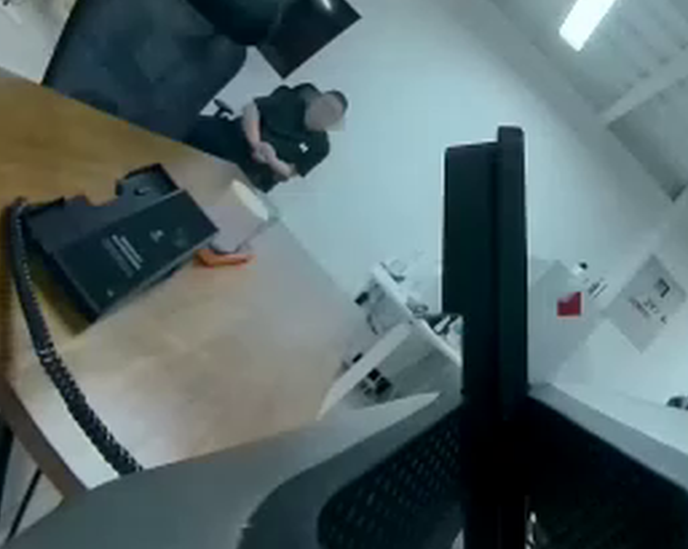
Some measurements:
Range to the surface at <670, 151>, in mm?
2193 millimetres
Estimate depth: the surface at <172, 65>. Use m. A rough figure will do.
0.76 metres
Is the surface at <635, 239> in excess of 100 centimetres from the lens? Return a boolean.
True
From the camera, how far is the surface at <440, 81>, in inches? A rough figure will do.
99 inches
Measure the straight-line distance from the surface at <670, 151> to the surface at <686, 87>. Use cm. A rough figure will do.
71 centimetres
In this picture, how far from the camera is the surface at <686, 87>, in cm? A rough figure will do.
162 centimetres
